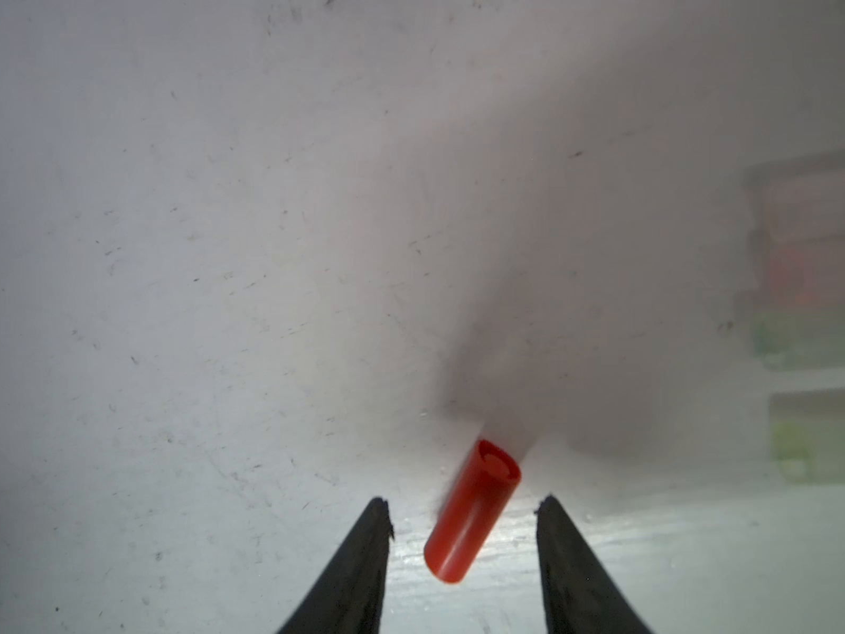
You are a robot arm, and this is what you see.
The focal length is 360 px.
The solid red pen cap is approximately 0.6 in in width.
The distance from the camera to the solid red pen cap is 4.3 in.
